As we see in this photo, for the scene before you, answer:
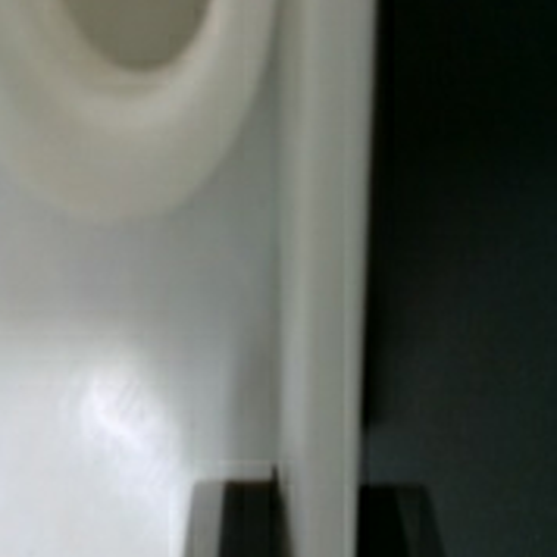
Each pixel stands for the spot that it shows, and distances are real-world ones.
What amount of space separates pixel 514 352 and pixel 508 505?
0.025 meters

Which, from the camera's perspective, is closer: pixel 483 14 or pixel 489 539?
pixel 483 14

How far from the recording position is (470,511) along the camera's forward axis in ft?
0.424

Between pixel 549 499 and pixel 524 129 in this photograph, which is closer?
pixel 524 129

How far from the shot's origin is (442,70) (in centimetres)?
10.5

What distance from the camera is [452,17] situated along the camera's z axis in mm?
103

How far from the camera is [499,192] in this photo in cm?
11.1

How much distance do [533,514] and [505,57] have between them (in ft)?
0.225

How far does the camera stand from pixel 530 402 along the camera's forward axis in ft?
0.405

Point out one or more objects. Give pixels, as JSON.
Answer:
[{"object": "round socket", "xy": [107, 35]}]

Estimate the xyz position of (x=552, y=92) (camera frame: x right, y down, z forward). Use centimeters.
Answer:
(5.9, -2.3, 10.7)

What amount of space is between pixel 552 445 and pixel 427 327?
0.130 feet

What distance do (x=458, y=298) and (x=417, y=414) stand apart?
19mm

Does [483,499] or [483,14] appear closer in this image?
[483,14]

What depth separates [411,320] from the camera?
11.7 centimetres

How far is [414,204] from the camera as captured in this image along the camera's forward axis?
111 millimetres

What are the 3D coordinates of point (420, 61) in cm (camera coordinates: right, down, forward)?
(3.0, -2.6, 10.4)

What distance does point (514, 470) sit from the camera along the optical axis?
0.128 metres
